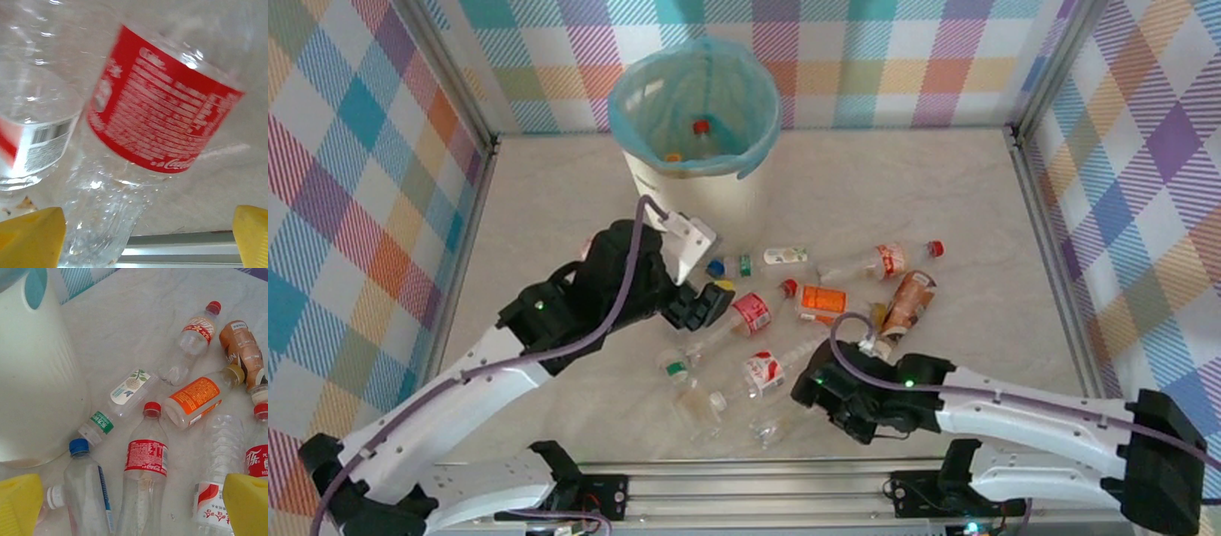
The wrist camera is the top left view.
Give the along-axis distance from the fingertip plane to the cola bottle @ 164,123. Roughly is fine.
0.01 m
Self-check: in my camera frame, up or down to aim at the cola bottle @ 164,123?
[A] down
[B] up
B
